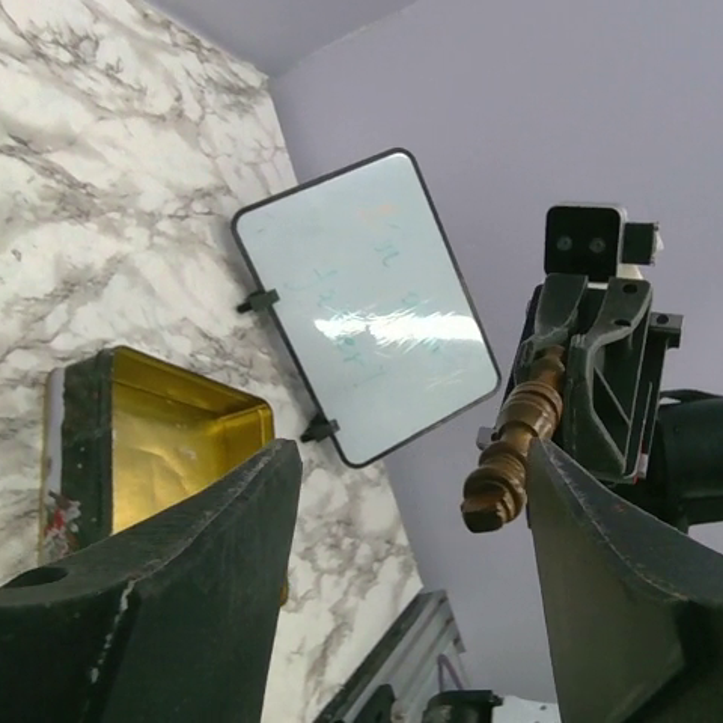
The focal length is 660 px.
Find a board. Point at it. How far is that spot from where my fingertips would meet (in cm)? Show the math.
Where the fingertips would meet: at (411, 452), depth: about 14.9 cm
Board: at (341, 241), depth: about 68.5 cm
Ahead = object depth - fingertip depth = 68.5 - 14.9 = 53.6 cm
Right of the fingertips: about -10.0 cm
Down from the fingertips: about -15.2 cm
Straight-line distance = sqrt(ahead^2 + right^2 + down^2) = sqrt(53.6^2 + (-10.0)^2 + (-15.2)^2) = 56.6 cm
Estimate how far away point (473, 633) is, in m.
0.889
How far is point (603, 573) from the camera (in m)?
0.081
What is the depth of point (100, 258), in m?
0.494
